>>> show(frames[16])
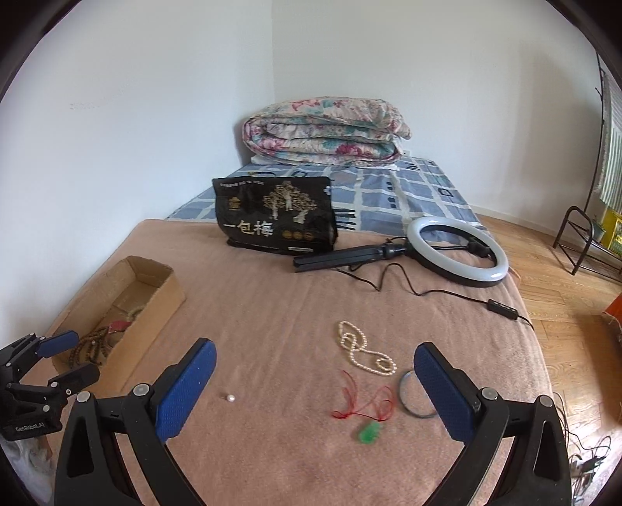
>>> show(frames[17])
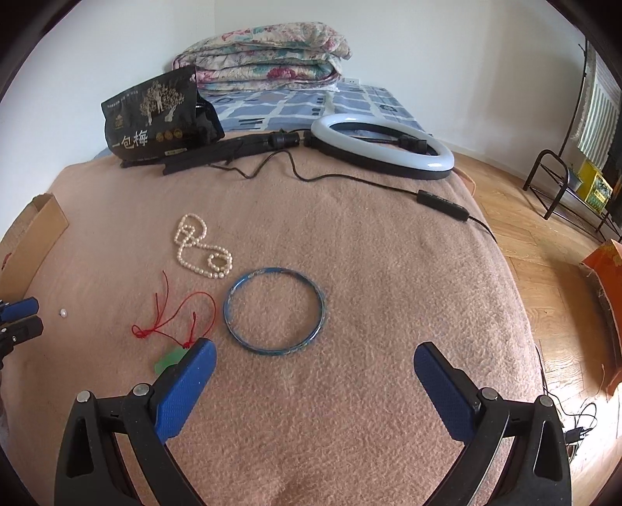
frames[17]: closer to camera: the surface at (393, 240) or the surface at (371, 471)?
surface at (371, 471)
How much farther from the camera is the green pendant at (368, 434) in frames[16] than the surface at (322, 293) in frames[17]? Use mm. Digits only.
32
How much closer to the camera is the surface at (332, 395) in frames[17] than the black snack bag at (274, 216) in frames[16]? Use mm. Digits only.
290
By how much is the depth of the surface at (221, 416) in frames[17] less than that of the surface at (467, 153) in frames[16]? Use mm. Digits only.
1028
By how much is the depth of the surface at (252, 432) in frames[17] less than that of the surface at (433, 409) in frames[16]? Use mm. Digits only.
107
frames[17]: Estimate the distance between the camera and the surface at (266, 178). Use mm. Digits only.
274
